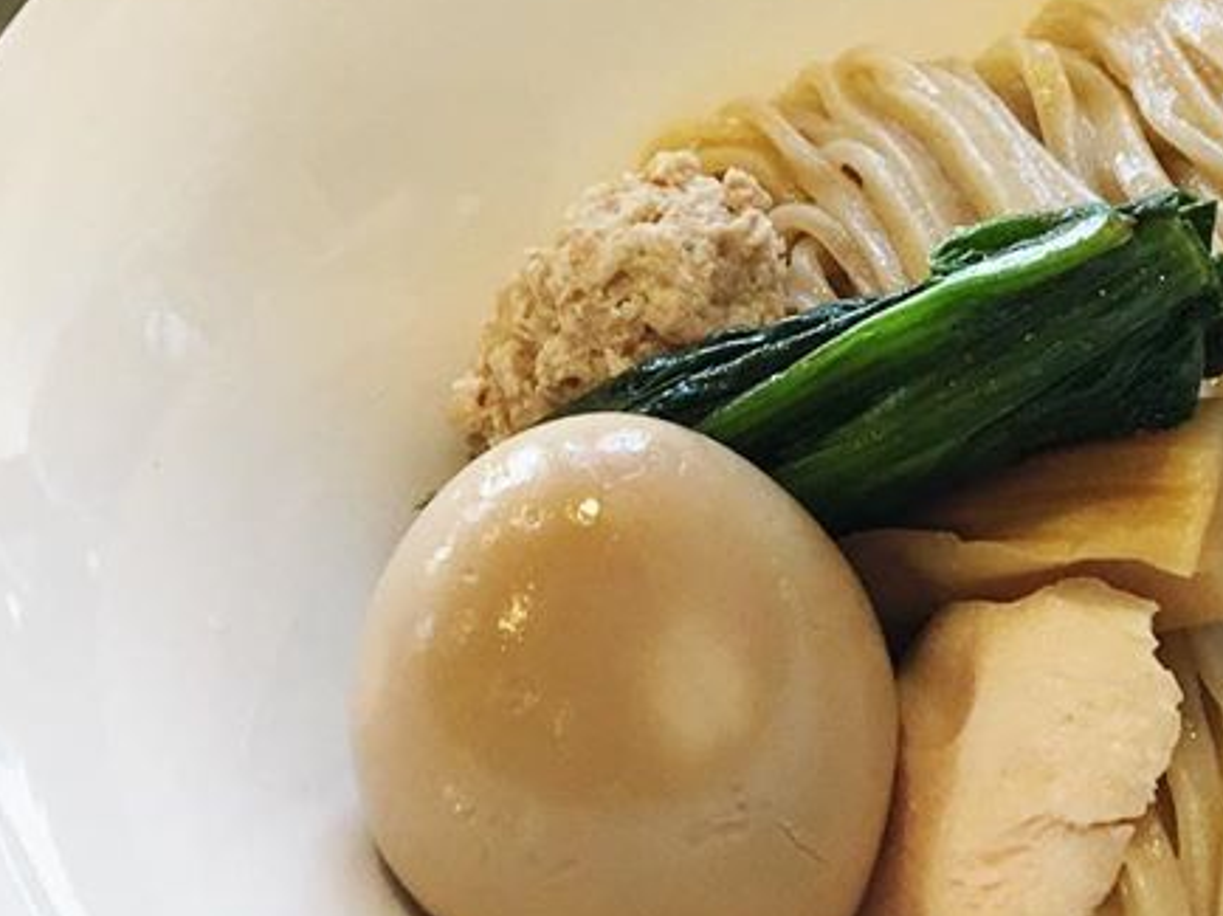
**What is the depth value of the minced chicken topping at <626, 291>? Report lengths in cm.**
28 cm

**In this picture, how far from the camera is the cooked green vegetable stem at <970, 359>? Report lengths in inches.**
11 in

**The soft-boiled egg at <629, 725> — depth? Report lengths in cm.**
25 cm

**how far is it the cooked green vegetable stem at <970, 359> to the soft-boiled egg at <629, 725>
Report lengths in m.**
0.04 m

